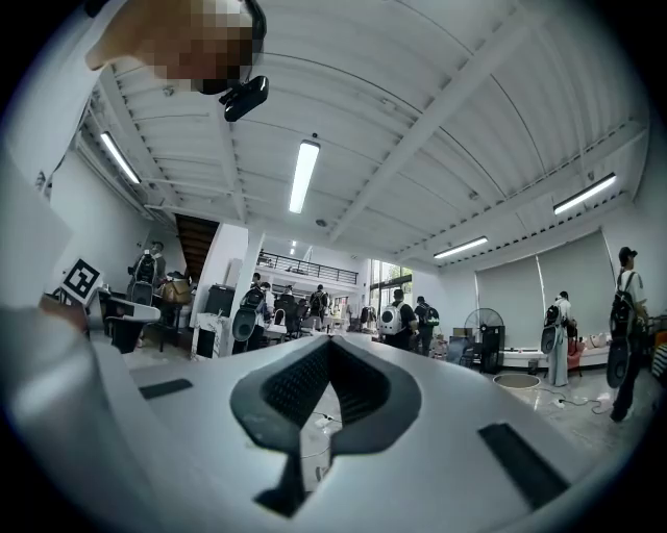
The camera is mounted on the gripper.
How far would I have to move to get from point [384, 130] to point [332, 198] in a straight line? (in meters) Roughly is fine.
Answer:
1.27 meters
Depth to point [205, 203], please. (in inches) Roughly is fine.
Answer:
109 inches
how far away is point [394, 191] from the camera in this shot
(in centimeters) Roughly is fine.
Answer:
206 centimeters
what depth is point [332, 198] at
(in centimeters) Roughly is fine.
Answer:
240 centimeters
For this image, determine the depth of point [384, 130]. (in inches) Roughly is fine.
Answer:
50 inches
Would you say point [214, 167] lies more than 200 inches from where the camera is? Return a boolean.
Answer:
false
